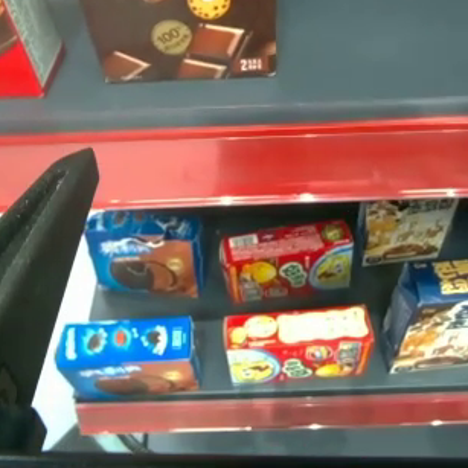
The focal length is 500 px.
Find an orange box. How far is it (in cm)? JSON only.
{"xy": [301, 345], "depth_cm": 47.0}
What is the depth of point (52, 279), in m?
0.100
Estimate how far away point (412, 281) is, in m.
0.442
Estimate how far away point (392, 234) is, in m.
0.561
